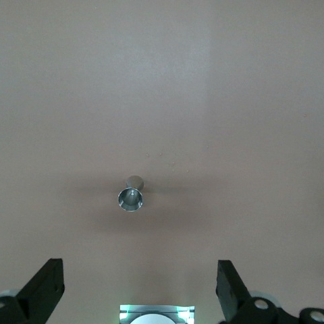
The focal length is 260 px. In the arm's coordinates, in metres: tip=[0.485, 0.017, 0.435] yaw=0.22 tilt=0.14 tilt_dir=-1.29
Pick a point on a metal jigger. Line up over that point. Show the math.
Metal jigger: at (130, 196)
Where the gripper would land: (152, 148)
Offset right in the image ≈ -0.044 m
Offset up in the image ≈ -0.080 m
Image right, in the arm's axes = (cos(yaw), sin(yaw)) = (cos(0.22), sin(0.22)) = (0.976, 0.218)
Image up, in the arm's axes = (-sin(yaw), cos(yaw)) = (-0.218, 0.976)
Move = offset right · image right + offset up · image up = -0.044 · (0.976, 0.218) + (-0.080) · (-0.218, 0.976) = (-0.026, -0.088) m
Target = tip + move = (0.485, 0.017) + (-0.026, -0.088) = (0.459, -0.071) m
Distance to move = √((-0.026)² + (-0.088)²) = 0.092 m
Already lined up (within 0.02 m)? 0.092 ≥ 0.02, so no
